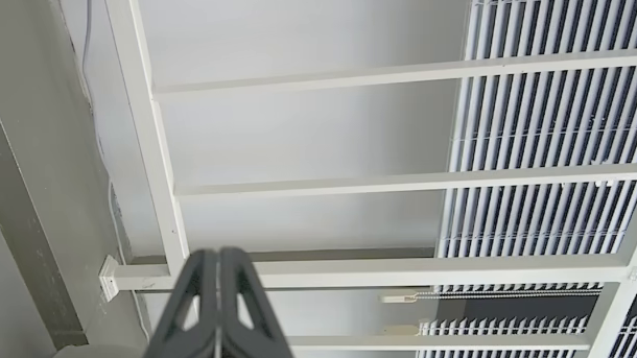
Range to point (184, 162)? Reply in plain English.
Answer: Point (184, 162) sits about 107.2 cm away.
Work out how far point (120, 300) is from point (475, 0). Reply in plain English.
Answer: It comes to 85.1 cm.
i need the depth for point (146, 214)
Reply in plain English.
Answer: 106.7 cm.
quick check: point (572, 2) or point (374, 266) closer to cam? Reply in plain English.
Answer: point (572, 2)
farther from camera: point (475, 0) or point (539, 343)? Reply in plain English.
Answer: point (539, 343)
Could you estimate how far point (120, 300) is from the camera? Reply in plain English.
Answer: Point (120, 300) sits about 103.4 cm away.
